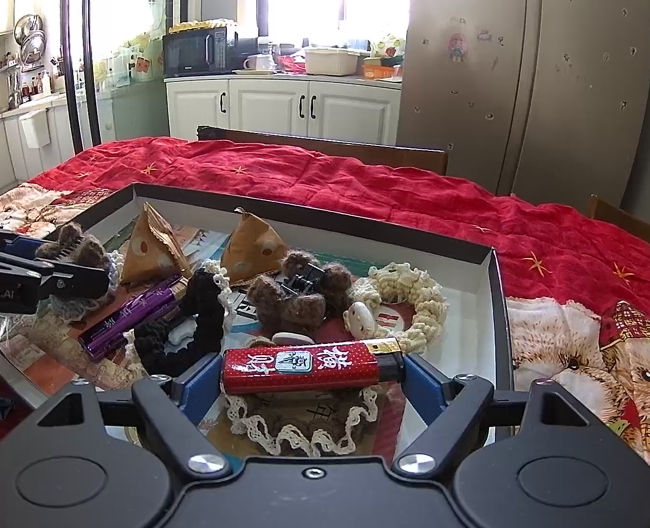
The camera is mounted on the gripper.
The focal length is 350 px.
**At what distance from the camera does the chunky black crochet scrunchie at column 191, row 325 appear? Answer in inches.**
roughly 7.4 in

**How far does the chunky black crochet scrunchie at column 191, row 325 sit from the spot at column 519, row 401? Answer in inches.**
roughly 6.5 in

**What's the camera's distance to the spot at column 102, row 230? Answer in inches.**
roughly 10.8 in

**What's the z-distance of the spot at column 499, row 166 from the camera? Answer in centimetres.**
roughly 111.7 cm

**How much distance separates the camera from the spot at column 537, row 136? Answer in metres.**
roughly 1.014 m

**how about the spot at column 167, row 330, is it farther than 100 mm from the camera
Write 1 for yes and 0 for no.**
1

